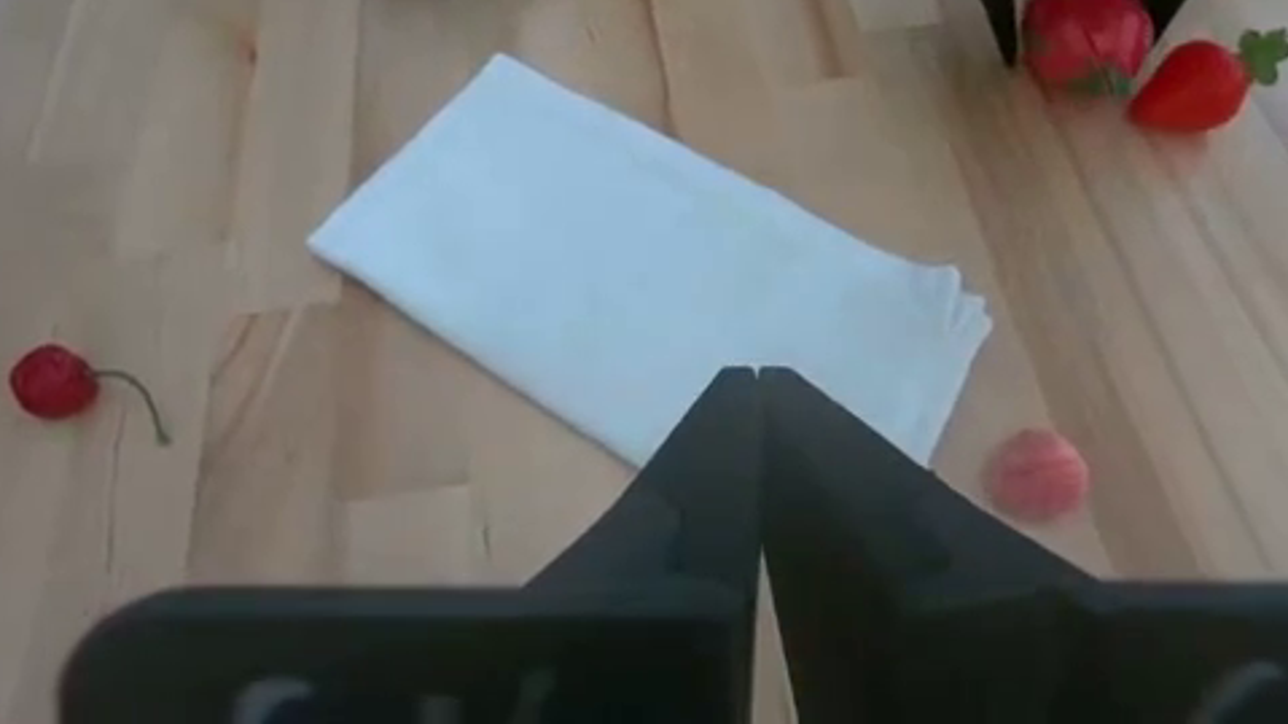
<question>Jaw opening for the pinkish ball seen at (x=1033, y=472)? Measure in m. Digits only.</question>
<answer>0.031</answer>
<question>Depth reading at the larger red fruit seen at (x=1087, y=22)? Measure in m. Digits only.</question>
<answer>0.351</answer>
